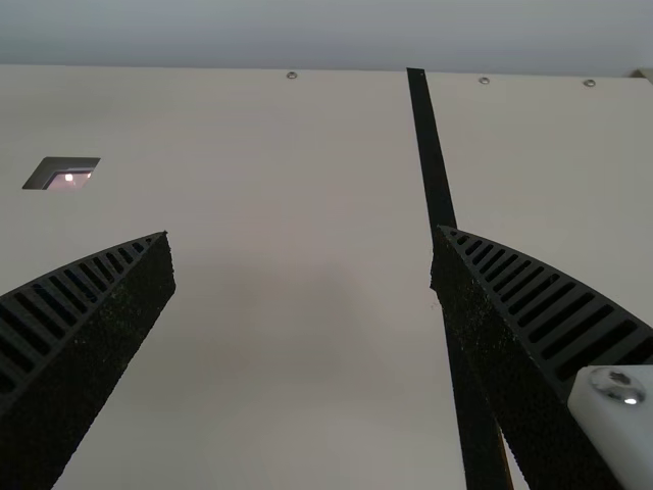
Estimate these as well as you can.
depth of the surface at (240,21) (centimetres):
55.3
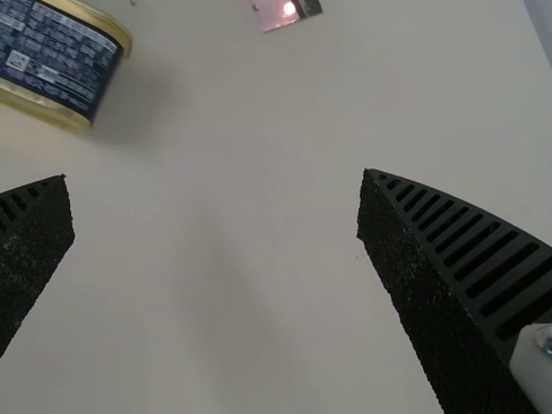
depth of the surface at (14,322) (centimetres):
9.3
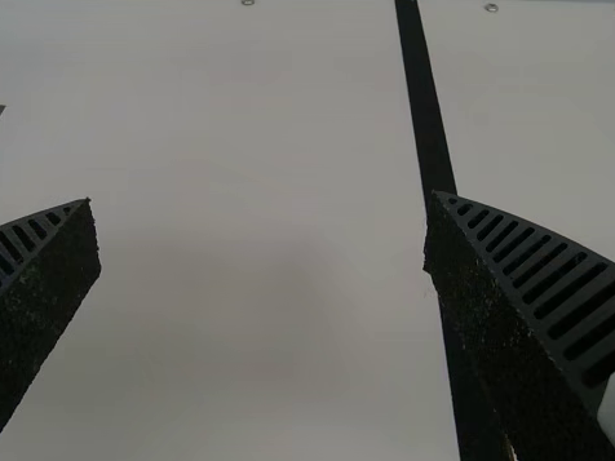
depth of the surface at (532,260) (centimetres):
9.0
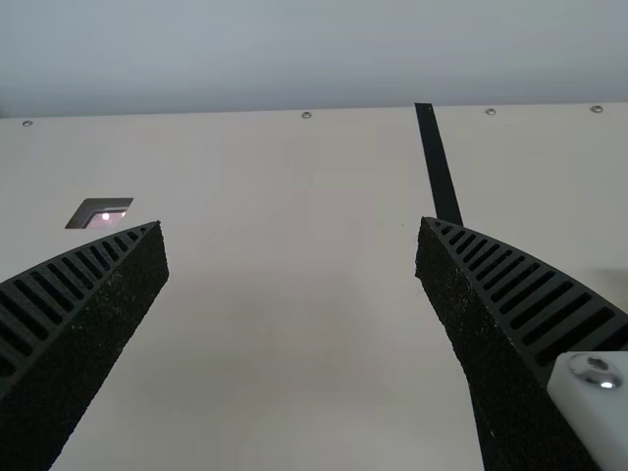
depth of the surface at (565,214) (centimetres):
39.4
